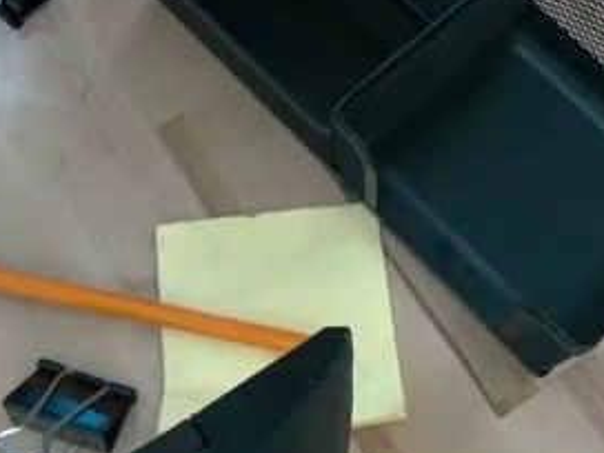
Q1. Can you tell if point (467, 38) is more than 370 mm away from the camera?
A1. no

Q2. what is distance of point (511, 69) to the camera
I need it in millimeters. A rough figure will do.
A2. 271 mm

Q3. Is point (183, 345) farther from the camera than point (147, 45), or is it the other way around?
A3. point (147, 45)

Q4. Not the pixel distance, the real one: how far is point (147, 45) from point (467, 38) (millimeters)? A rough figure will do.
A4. 120 mm

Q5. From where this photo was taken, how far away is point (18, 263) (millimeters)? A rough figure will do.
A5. 267 mm

